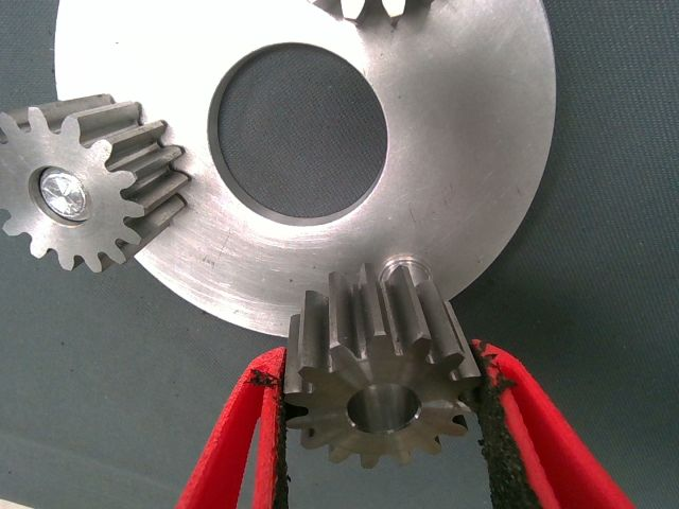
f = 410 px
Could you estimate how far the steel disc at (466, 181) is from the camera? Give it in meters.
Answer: about 0.116 m
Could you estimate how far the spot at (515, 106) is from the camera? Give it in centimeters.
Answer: about 10.6 cm
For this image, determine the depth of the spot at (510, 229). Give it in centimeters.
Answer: about 12.2 cm
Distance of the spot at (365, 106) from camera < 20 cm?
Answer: yes
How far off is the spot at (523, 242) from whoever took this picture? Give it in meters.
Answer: about 0.131 m
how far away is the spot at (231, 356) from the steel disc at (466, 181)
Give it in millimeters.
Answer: about 110 mm
